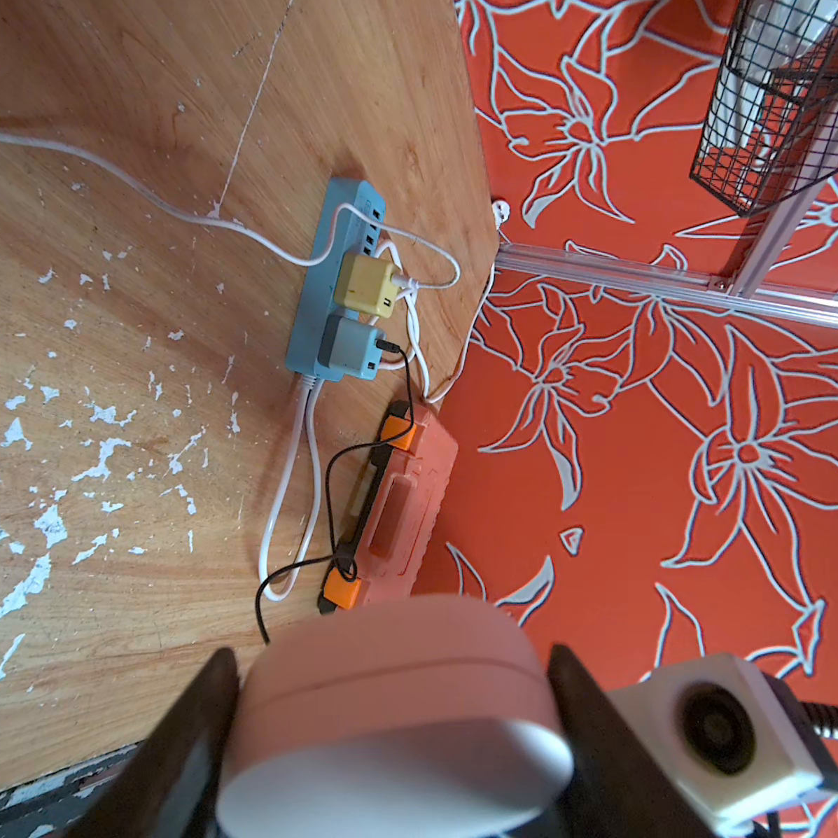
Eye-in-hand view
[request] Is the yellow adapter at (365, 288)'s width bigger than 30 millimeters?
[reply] Yes.
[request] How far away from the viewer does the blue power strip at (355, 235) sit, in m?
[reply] 0.396 meters.
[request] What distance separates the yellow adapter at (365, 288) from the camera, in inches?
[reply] 14.7 inches.
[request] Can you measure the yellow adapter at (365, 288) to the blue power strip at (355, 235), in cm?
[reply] 5.2 centimeters.
